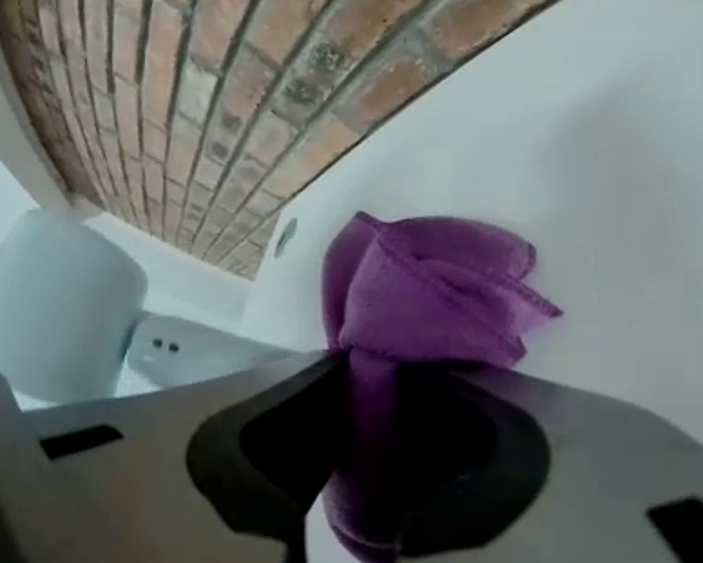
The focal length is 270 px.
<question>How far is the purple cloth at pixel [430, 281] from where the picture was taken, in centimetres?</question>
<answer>9.8 cm</answer>
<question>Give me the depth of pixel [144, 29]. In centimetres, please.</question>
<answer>18.9 cm</answer>
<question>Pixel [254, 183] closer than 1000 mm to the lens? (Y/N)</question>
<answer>Y</answer>
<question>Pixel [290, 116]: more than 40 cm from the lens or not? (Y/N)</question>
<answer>N</answer>
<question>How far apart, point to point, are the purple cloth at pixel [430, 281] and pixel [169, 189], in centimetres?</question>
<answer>69.3 cm</answer>
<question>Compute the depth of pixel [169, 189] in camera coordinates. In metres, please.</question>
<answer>0.567 m</answer>
